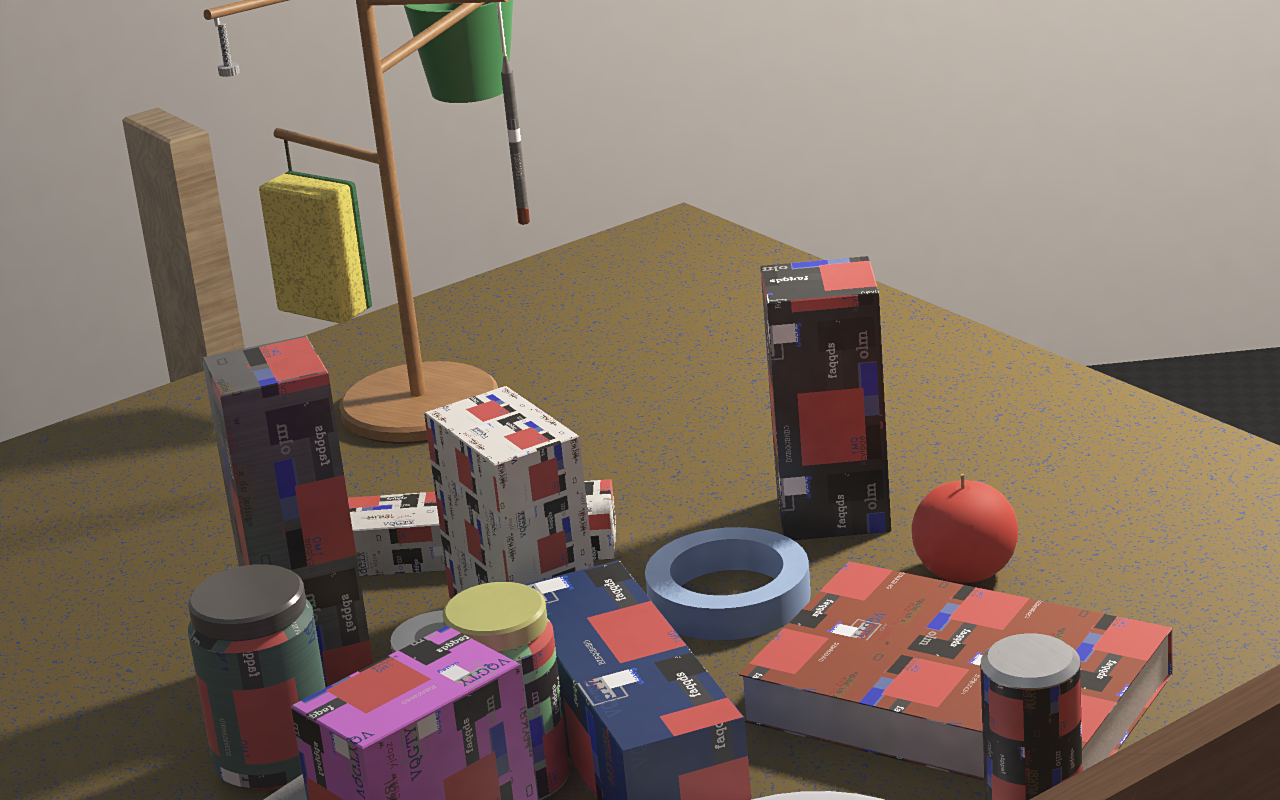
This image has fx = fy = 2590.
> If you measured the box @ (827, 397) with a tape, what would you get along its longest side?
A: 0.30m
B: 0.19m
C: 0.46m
B
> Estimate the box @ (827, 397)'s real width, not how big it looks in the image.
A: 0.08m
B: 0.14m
A
